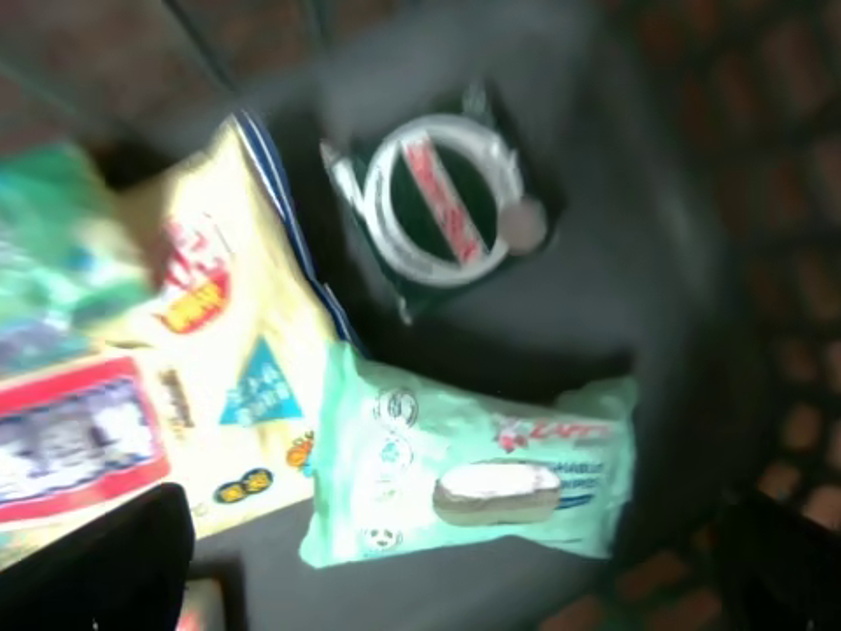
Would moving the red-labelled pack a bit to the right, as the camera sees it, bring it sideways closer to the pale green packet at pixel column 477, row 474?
Yes.
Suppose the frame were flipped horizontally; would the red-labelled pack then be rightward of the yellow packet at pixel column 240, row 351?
Yes.
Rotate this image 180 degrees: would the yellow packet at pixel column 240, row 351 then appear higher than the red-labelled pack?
No.
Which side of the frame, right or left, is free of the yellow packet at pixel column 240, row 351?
Right.
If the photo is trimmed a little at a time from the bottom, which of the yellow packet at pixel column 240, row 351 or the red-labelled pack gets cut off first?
The red-labelled pack.
